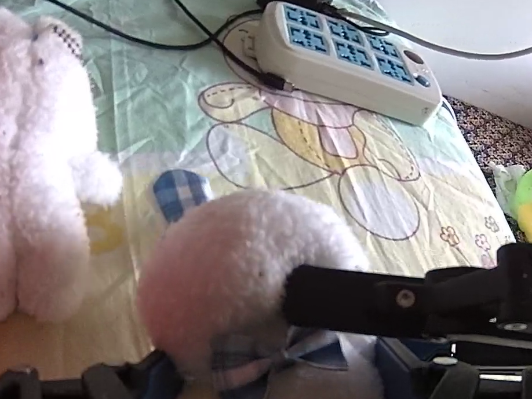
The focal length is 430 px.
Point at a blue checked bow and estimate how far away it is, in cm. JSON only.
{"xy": [241, 368], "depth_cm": 11.5}
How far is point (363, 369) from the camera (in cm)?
12.0
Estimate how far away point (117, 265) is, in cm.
19.3
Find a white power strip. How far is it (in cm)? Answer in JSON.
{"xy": [319, 54], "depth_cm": 31.0}
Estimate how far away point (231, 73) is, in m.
0.31
